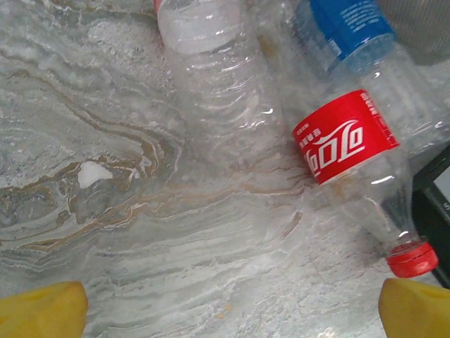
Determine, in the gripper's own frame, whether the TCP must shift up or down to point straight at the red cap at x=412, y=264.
Down.

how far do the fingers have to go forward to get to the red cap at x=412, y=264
Approximately 8.8 centimetres.

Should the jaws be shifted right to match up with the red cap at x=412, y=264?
Yep.

